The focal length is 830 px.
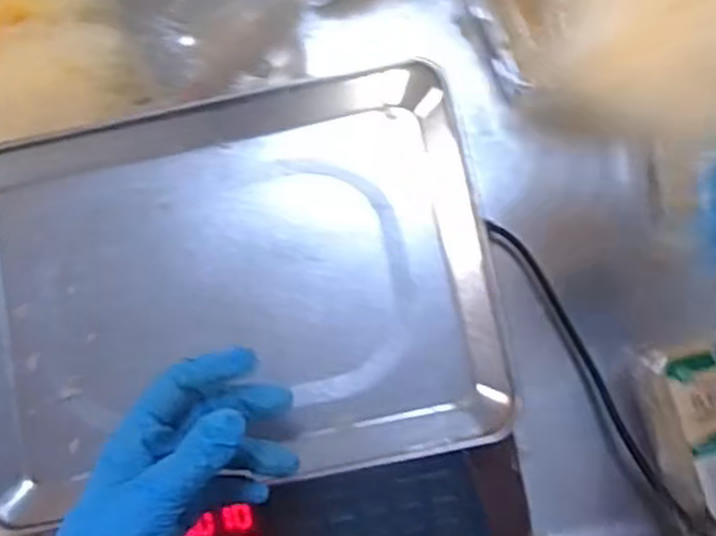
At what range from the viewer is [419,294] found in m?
0.51

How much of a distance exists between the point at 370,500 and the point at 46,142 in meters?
0.31

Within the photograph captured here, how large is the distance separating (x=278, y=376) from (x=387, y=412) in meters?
0.07

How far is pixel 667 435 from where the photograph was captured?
1.778ft

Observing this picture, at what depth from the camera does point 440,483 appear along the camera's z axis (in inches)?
20.88

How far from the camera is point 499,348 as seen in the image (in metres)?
0.49

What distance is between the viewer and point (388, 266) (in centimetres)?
51.2

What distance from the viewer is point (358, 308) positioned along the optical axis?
512mm

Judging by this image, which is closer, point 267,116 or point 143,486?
point 143,486

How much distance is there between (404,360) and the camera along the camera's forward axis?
0.50 metres

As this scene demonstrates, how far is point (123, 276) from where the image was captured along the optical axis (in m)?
0.52

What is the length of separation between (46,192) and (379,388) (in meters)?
0.25

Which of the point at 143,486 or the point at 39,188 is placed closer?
the point at 143,486

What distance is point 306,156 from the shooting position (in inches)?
20.73

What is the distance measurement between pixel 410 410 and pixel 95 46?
33.4 cm

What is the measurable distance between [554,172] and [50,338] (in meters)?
0.38

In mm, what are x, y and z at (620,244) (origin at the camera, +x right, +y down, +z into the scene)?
(206, -18, 658)

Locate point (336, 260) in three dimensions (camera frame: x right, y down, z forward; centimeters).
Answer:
(-1.3, -0.5, 51.7)

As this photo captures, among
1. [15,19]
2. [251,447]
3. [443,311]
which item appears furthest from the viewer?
[15,19]

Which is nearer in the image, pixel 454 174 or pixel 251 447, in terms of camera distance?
pixel 251 447

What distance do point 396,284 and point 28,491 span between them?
0.830 feet

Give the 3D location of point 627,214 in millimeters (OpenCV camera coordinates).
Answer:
(205, -41, 640)

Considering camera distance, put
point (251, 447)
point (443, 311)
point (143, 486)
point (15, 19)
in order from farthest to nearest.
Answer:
point (15, 19)
point (443, 311)
point (251, 447)
point (143, 486)
